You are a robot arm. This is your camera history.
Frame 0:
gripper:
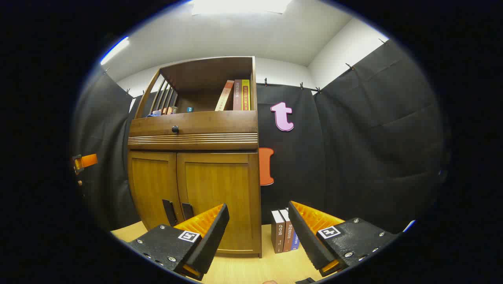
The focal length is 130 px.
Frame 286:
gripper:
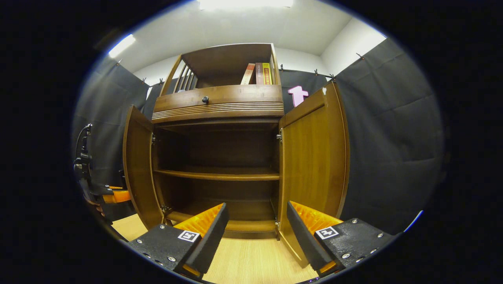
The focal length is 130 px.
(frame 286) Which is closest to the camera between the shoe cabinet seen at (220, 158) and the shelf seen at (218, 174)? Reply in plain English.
The shelf sits closer.
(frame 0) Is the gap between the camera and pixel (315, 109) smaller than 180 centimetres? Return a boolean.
true
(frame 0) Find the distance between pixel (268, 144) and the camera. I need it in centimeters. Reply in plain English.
I'd estimate 103.4 centimetres.
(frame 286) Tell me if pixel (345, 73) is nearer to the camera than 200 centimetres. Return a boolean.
true
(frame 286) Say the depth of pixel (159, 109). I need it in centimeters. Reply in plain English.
That's 44.0 centimetres.
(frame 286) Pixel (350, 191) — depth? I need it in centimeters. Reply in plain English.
That's 74.3 centimetres.
